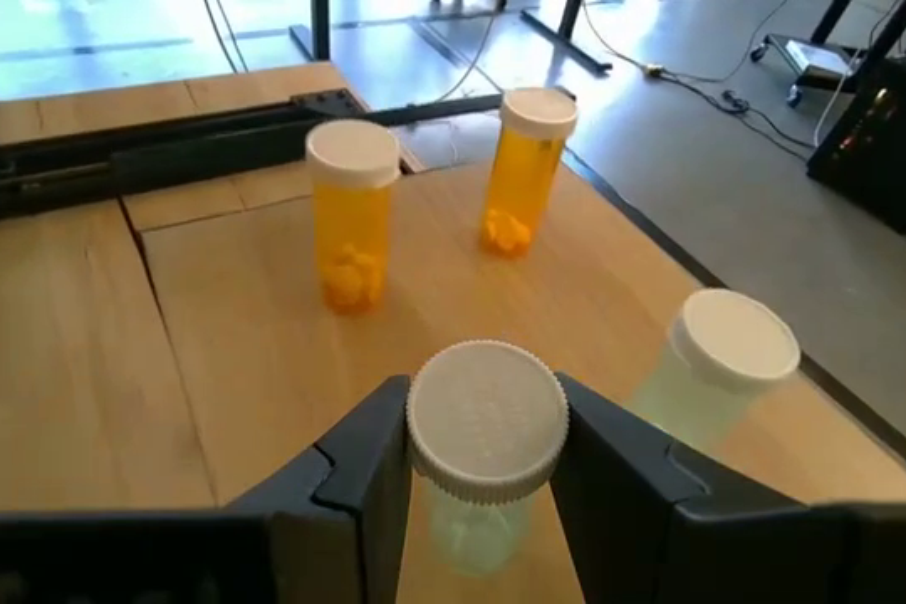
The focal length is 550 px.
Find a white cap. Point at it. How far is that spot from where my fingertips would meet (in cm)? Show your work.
Where the fingertips would meet: at (485, 395), depth ≈ 10.9 cm
White cap: at (485, 401), depth ≈ 8.9 cm
Ahead = object depth − fingertip depth = 8.9 − 10.9 = -2.0 cm
Right of the fingertips ≈ -0.2 cm
Down from the fingertips ≈ -0.2 cm
Straight-line distance = √(ahead² + right² + down²) = √((-2.0)² + (-0.2)² + (-0.2)²) = 2.0 cm
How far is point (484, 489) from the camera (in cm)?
8.3
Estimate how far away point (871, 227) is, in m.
2.07
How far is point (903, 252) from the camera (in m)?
1.98
